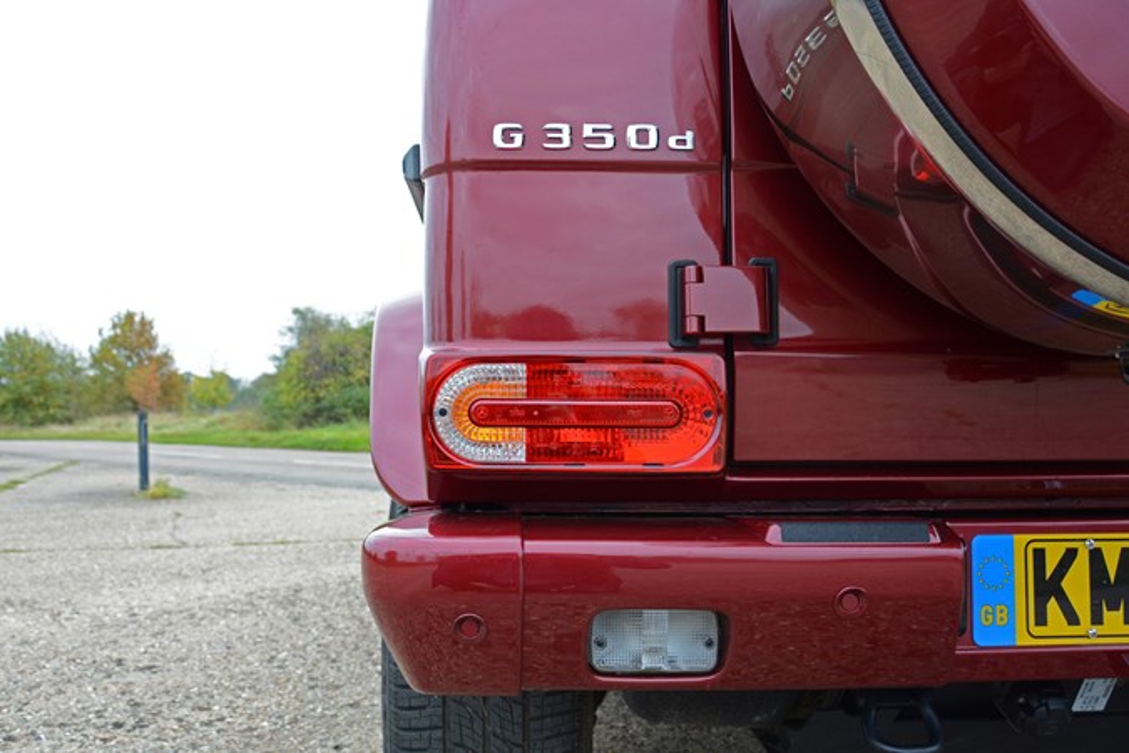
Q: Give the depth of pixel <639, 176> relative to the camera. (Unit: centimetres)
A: 136.5 cm
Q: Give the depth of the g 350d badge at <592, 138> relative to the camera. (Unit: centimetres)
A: 135.9 cm
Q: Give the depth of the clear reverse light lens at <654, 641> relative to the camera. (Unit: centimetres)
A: 132.8 cm
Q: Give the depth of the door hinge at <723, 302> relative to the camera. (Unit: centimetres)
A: 135.8 cm
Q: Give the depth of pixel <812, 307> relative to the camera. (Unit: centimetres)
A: 138.0 cm
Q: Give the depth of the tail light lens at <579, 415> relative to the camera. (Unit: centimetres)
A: 134.1 cm
